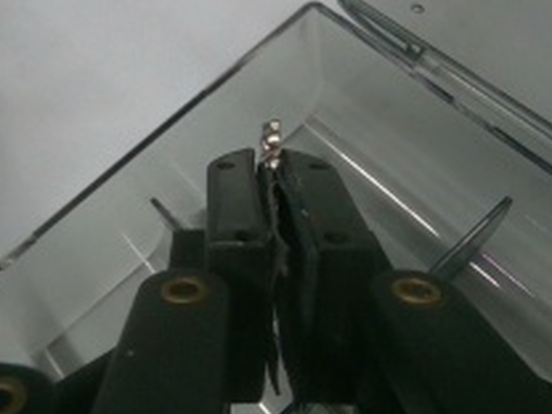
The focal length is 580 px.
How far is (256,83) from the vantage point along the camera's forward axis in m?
0.14

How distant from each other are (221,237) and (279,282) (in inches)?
0.49

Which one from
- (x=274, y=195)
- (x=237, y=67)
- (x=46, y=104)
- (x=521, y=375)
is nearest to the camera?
(x=521, y=375)

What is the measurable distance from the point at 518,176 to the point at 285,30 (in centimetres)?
6.0

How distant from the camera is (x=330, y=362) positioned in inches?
3.17

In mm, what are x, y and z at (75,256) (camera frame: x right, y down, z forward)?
(-49, 12, 138)

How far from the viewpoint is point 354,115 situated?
170 millimetres

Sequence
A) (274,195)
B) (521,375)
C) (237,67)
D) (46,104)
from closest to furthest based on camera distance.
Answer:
(521,375)
(274,195)
(237,67)
(46,104)

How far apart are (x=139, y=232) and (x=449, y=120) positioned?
0.268 feet

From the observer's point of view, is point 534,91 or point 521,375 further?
point 534,91

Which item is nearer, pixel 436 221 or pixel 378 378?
pixel 378 378

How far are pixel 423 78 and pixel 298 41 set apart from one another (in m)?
0.03

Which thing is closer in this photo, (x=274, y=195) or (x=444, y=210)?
(x=274, y=195)

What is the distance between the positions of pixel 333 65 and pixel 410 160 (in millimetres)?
34

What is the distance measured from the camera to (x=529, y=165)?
119mm

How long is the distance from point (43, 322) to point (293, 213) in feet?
0.31

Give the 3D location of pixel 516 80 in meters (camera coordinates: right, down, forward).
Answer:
(0.069, -0.037, 0.173)

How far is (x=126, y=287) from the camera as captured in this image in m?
0.16

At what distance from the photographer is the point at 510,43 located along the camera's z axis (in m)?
0.18

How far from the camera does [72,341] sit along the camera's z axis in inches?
6.25

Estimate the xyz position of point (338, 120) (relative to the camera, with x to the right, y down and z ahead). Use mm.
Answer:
(18, -26, 173)

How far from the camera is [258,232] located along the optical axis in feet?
0.27

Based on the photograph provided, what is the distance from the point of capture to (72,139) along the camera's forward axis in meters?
0.19
